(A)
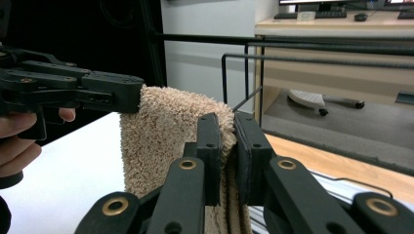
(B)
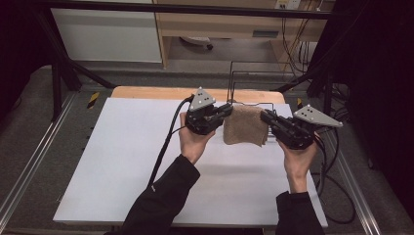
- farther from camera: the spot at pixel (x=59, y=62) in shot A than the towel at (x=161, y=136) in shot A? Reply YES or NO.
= YES
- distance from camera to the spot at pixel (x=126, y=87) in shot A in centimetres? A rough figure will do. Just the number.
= 15
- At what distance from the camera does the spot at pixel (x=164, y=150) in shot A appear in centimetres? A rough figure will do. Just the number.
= 14
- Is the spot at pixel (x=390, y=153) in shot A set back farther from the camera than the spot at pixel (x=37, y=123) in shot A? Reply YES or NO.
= YES
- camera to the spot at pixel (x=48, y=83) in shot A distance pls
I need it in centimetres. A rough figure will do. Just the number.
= 14
